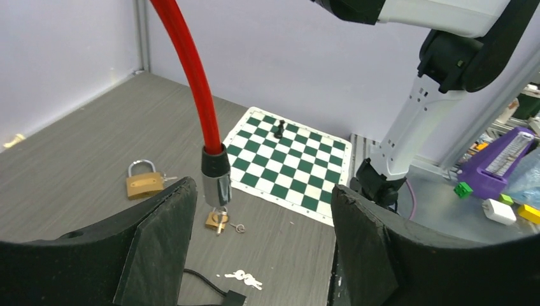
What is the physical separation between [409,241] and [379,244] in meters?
0.018

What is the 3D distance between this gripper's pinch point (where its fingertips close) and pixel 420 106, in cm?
38.2

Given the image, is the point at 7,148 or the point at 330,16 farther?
the point at 330,16

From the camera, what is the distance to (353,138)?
2.867 feet

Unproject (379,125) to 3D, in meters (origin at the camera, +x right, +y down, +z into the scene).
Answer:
(0.339, -0.088, 0.847)

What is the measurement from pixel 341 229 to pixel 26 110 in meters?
0.763

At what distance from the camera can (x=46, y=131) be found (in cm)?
62.9

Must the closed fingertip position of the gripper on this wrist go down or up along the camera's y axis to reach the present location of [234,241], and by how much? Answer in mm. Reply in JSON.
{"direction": "down", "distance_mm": 149}

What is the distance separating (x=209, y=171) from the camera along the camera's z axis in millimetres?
224

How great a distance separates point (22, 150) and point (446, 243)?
2.499ft

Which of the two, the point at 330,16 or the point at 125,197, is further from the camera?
the point at 330,16

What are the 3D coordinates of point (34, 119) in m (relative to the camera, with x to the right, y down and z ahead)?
(-0.547, -0.079, 0.632)

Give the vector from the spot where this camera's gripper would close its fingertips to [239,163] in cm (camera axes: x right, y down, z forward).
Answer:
(-7.3, 0.6, 53.1)

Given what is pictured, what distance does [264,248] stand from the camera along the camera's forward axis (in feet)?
1.726

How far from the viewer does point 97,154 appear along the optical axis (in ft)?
2.001

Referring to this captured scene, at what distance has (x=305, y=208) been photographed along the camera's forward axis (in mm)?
621

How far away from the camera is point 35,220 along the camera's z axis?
472mm

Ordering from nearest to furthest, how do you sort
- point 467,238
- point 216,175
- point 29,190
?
point 216,175 → point 29,190 → point 467,238

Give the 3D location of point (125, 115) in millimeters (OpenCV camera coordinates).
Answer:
(-383, -101, 727)

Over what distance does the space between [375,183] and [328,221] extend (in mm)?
139

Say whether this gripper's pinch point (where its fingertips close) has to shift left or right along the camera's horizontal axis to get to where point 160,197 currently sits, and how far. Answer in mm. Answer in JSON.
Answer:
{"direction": "left", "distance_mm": 42}

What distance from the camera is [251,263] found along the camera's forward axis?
0.498 meters

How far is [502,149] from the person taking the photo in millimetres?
717

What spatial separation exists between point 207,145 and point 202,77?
5.5 centimetres

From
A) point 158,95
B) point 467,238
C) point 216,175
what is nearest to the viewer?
point 216,175

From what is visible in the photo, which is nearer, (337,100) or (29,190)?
(29,190)

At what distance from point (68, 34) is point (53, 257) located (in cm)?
79.9
